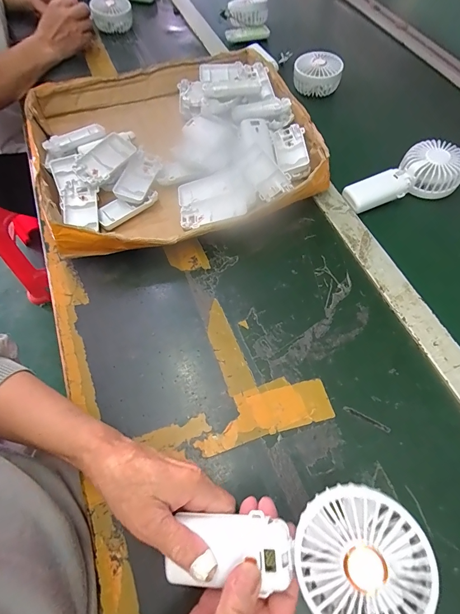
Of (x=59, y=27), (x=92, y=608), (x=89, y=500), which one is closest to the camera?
(x=92, y=608)

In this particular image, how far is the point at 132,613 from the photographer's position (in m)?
0.282

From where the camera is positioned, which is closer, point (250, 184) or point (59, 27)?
point (250, 184)

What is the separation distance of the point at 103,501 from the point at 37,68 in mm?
754

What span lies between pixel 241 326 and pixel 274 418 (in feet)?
0.373

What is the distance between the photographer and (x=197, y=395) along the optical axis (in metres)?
0.372

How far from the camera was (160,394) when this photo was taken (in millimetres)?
372

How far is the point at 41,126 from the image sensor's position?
21.08 inches

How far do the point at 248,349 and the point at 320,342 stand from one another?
3.46 inches

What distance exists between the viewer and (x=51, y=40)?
639 millimetres

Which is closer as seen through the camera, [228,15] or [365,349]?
[365,349]

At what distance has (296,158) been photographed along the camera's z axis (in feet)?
1.620

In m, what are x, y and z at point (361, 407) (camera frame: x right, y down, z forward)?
(0.146, 0.111, 0.366)

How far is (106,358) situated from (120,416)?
0.071 metres

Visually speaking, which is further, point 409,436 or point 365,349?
point 365,349

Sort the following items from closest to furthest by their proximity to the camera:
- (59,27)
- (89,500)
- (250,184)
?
(89,500) < (250,184) < (59,27)

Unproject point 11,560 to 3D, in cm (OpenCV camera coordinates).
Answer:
(-14.0, 16.2, 21.2)

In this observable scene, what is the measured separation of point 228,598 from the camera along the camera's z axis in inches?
8.48

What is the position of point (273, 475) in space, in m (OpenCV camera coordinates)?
(0.045, 0.170, 0.335)

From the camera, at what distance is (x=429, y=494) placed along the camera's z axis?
1.061ft

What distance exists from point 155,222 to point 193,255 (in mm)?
84

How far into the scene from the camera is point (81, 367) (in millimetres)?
386

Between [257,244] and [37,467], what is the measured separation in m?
0.362
